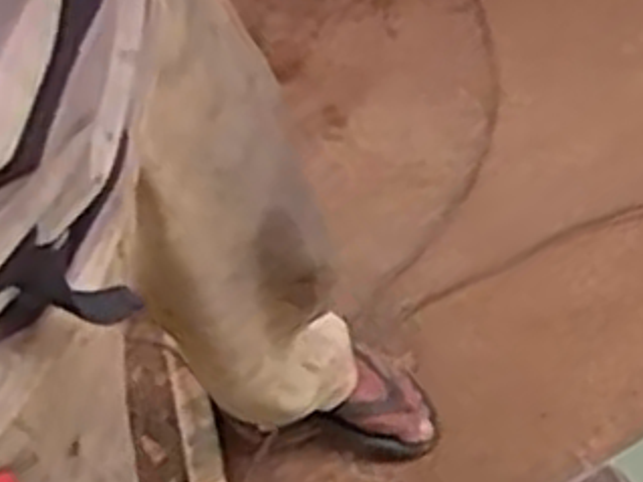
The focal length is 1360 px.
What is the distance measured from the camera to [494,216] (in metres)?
1.665

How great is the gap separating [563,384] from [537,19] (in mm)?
570

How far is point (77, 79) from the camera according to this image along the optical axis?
1.549 ft

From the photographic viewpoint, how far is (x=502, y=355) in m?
1.544

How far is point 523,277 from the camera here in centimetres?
161.5

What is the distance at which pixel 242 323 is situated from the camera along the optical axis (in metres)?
0.946

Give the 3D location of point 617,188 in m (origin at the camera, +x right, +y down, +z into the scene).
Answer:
(0.368, -0.065, 1.701)

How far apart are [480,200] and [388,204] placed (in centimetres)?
11.4

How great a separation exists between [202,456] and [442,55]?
686 mm

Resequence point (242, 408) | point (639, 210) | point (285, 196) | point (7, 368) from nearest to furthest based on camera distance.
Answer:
point (7, 368) < point (285, 196) < point (242, 408) < point (639, 210)

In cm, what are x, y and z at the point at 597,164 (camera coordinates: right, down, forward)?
(34.8, -9.6, 172.5)

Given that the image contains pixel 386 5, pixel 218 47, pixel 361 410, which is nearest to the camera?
pixel 218 47

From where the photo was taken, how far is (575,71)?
5.944 feet

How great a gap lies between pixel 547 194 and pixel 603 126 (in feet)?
0.480

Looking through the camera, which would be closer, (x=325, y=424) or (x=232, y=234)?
(x=232, y=234)

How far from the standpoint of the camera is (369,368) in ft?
4.680

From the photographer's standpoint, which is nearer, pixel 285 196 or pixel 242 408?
pixel 285 196

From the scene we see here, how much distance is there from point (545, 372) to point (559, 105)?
0.406 m

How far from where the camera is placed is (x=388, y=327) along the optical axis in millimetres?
1562

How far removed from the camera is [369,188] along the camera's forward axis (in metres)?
1.693

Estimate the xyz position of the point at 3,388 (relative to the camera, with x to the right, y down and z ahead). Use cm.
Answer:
(-14.1, 6.5, 59.8)

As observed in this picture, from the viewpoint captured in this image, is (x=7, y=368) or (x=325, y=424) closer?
(x=7, y=368)

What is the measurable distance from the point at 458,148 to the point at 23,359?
1.175 metres
